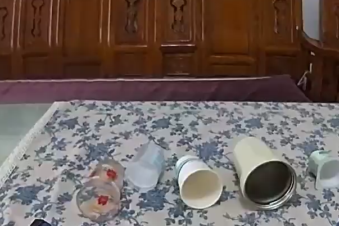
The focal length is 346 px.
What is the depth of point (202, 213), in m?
0.544
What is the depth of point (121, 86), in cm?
148.4
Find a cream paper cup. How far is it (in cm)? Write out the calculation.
Pixel: (198, 183)
Opposite edges: (177, 185), (219, 177)
Apparent span = √((219 - 177)² + (185 - 177)²) = 43 px
True span ≈ 6.9 cm
Distance from the camera = focal length · true span / apparent span = 346 · 6.9 / 43 = 55.5 cm
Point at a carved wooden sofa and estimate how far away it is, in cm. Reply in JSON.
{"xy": [113, 34], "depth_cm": 158.2}
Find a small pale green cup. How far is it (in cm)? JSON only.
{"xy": [326, 169], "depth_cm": 60.6}
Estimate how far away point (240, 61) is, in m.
1.609
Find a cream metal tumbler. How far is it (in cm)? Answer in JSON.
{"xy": [263, 174], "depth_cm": 54.8}
